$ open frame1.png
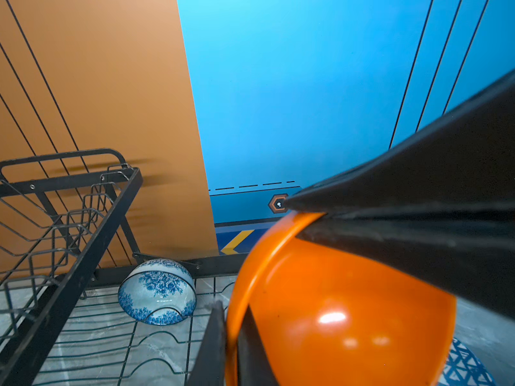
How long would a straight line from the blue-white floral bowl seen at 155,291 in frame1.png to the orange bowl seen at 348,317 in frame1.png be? 337 millimeters.
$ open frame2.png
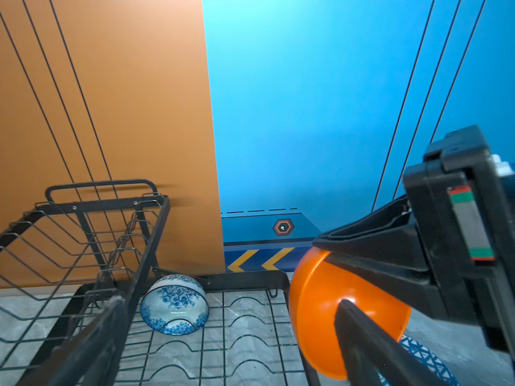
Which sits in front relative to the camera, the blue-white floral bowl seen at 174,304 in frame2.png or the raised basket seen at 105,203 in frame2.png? The raised basket.
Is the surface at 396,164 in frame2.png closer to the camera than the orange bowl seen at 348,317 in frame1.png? Nope.
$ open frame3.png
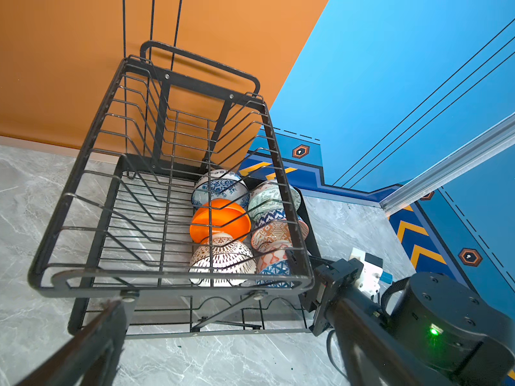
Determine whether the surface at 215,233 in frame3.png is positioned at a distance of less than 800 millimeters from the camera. Yep.
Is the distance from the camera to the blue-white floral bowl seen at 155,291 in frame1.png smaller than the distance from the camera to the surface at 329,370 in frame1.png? Nope.
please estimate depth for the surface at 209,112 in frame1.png 326 millimeters.
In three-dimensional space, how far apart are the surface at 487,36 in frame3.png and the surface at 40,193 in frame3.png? 834 millimeters.
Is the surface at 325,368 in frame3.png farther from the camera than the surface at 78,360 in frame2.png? Yep.
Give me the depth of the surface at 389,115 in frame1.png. 374 millimeters.
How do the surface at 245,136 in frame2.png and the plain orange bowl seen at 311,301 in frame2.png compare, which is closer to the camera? The plain orange bowl seen at 311,301 in frame2.png.
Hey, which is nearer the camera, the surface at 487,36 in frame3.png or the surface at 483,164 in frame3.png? The surface at 487,36 in frame3.png.
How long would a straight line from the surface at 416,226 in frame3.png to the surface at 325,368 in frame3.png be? 566 millimeters.
